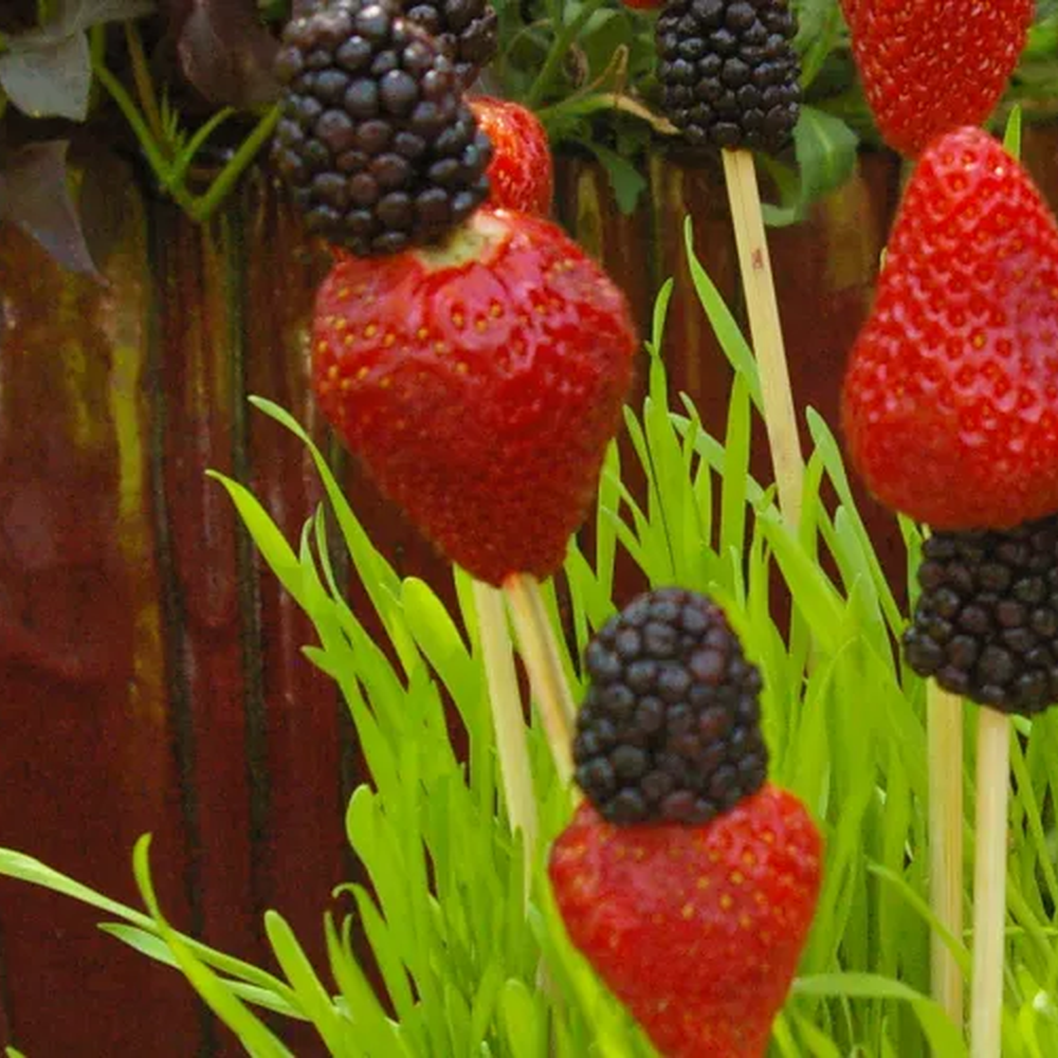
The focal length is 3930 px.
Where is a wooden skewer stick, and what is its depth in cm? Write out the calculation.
Location: (767, 337)
Endpoints: (735, 151), (800, 551)
Apparent size = √((800 − 735)² + (551 − 151)²) = 405 px
True size ≈ 5.0 cm
Depth = focal length × true size ÷ apparent size = 3930 × 5.0 ÷ 405 = 48.5 cm
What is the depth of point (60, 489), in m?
0.688
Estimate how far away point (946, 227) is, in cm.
40.1
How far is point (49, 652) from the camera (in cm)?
70.2
